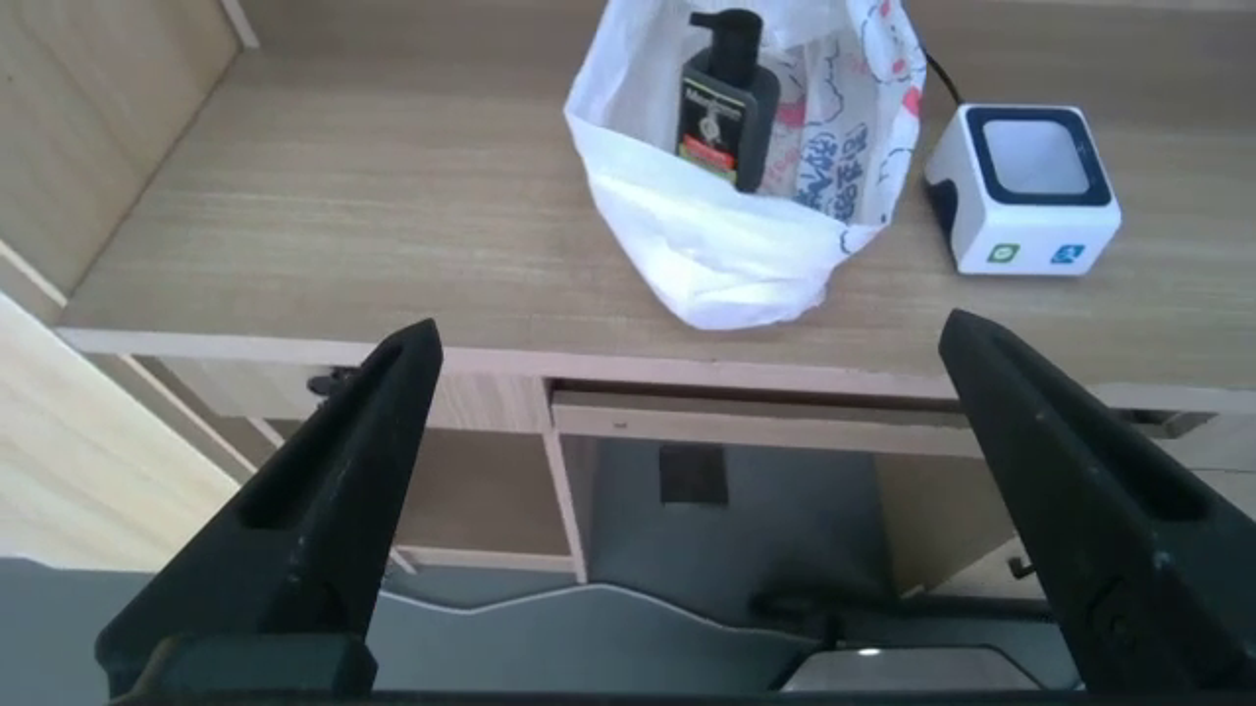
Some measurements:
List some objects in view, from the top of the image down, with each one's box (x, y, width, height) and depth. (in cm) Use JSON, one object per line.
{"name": "white plastic bag", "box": [565, 0, 361, 329], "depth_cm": 52.1}
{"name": "black pump bottle", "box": [677, 10, 102, 182], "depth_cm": 41.9}

